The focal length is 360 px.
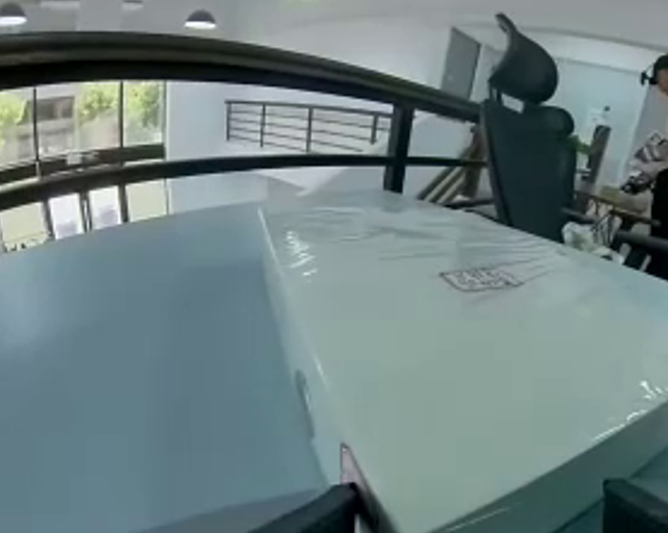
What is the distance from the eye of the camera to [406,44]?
4502mm

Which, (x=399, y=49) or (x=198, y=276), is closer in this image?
(x=198, y=276)

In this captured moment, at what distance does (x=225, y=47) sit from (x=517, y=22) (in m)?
4.022

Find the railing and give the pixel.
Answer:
(88, 68)

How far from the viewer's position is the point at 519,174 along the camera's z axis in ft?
2.410

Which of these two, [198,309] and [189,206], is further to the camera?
[189,206]

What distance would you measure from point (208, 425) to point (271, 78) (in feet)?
2.528

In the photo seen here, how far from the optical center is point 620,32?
249.4 cm

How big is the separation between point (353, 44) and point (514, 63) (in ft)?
17.043

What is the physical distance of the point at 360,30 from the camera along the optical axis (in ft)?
16.372

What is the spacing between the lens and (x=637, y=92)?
3.630m

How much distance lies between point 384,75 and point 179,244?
786mm

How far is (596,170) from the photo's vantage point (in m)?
2.879

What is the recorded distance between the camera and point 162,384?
0.234 metres

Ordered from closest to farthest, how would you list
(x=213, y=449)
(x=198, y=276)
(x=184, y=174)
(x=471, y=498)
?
(x=471, y=498), (x=213, y=449), (x=198, y=276), (x=184, y=174)

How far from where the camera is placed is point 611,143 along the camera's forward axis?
406.8cm

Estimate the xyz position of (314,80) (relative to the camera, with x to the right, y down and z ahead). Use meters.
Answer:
(-0.065, -0.432, 0.859)

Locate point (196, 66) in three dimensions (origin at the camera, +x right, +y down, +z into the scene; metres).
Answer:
(-0.277, -0.368, 0.687)
